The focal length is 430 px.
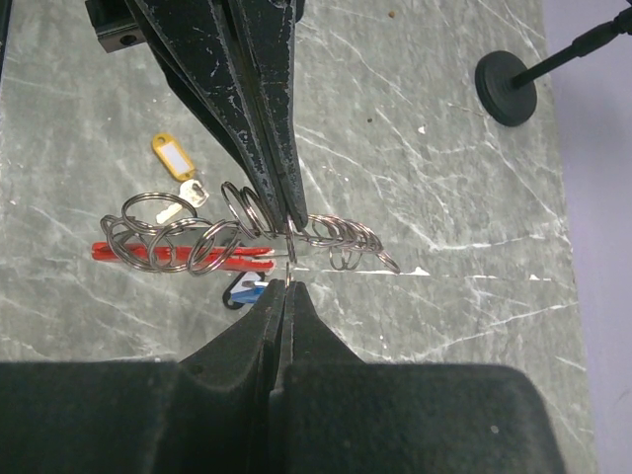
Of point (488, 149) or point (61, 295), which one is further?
point (488, 149)

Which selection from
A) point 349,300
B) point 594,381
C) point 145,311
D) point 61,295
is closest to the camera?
point 61,295

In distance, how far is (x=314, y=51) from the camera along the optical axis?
1.582ft

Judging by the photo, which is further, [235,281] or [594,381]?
[594,381]

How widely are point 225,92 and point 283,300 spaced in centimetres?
6.2

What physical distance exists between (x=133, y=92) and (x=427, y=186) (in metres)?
0.34

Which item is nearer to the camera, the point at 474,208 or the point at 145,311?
the point at 145,311

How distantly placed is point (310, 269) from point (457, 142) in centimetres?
27.6

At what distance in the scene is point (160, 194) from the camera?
1.188 feet

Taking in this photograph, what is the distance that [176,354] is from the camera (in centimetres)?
36.3

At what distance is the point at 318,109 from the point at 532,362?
0.42 meters

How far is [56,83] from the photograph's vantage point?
354mm

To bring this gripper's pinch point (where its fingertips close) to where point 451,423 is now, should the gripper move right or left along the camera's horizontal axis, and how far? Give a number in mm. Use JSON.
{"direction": "right", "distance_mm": 20}

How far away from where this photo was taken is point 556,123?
669 millimetres

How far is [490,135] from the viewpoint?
59.4 cm

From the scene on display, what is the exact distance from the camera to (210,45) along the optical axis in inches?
4.53

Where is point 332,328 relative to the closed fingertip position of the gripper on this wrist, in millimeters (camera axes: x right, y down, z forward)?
(26, 74, 286)

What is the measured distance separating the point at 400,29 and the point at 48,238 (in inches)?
18.54

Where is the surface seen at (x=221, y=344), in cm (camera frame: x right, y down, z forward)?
(-2.0, 2.2, 8.8)

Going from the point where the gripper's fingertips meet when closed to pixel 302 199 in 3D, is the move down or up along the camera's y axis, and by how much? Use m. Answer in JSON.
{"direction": "up", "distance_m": 0.031}

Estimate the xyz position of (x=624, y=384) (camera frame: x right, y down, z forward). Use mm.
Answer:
(402, 193, 567)

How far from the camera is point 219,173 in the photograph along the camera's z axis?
1.336 ft

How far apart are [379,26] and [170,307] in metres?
0.42

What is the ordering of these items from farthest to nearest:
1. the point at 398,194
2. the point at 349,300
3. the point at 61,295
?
the point at 398,194 → the point at 349,300 → the point at 61,295

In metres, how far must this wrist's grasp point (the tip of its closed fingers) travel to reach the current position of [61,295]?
0.27

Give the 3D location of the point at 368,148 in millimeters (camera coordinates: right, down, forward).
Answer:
(60, -101, 494)

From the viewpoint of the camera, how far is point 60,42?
14.20 inches
